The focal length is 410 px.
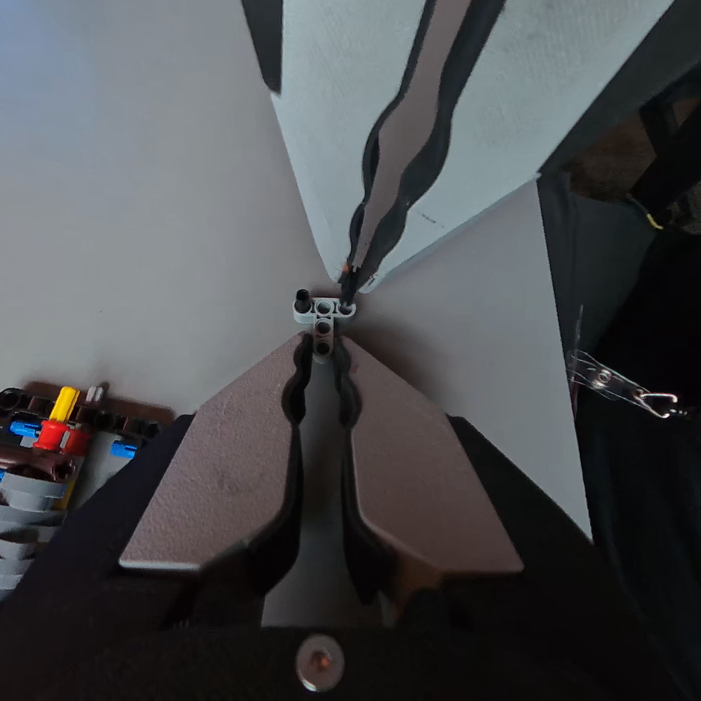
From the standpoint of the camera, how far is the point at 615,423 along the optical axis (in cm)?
24.1

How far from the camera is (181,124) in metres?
0.178

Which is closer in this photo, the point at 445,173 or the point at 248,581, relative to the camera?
the point at 248,581

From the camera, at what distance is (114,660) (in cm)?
4.5

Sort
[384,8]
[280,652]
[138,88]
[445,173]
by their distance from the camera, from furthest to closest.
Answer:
1. [138,88]
2. [445,173]
3. [384,8]
4. [280,652]

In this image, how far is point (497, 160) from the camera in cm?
9.4

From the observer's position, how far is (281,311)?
15.8 centimetres

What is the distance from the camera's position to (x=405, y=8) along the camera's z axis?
7.5cm

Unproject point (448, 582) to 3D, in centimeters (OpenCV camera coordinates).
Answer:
(1.5, 3.6, 6.2)

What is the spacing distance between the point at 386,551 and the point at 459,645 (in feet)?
0.059

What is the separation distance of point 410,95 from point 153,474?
19.7 centimetres

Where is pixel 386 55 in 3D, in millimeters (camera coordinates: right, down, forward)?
(6, -54, 81)

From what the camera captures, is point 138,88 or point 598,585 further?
point 138,88

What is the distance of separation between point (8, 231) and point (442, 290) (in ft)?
0.560

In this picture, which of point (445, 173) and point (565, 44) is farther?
point (445, 173)

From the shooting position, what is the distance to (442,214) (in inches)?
4.20

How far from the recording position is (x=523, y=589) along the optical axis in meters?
0.061

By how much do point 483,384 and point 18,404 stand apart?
0.164 metres

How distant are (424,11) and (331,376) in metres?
0.105

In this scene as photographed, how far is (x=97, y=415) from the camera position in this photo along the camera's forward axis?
0.423 ft

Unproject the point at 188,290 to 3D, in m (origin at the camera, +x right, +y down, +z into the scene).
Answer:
(-0.063, -0.022, 0.155)

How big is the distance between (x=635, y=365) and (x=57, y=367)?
0.952 feet

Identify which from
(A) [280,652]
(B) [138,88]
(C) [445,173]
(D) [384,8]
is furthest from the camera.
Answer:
(B) [138,88]
